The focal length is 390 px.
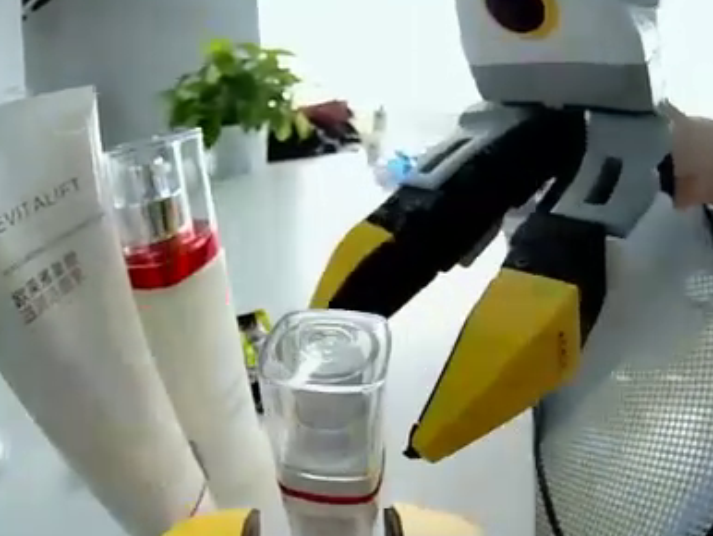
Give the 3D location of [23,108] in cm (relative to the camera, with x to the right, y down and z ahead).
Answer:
(-7.6, -4.4, 6.2)

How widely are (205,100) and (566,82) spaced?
89.9 centimetres

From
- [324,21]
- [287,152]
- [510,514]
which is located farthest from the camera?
[324,21]

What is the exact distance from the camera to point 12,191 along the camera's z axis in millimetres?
61

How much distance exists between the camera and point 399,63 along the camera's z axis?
197.8 cm

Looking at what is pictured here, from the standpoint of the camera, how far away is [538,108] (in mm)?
130

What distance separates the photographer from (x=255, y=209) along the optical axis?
2.040 feet

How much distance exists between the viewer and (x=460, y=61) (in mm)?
1923

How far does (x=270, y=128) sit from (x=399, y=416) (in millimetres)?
879

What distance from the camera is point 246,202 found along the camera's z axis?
668 mm

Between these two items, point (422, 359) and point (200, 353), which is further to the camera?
point (422, 359)

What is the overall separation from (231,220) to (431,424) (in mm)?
546

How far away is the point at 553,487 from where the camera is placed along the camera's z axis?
0.544 ft

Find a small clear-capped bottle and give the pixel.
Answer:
[326, 424]

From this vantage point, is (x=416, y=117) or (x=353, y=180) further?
(x=416, y=117)

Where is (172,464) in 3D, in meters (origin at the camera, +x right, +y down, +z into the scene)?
(-0.061, 0.065, 0.109)

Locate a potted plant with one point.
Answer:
(233,93)

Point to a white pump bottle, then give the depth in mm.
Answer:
(174, 276), 117 mm

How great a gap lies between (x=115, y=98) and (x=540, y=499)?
2985 mm

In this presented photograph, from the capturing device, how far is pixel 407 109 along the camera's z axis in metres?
2.063

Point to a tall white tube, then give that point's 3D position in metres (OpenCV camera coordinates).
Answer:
(58, 294), at (-0.070, 0.003, 0.073)
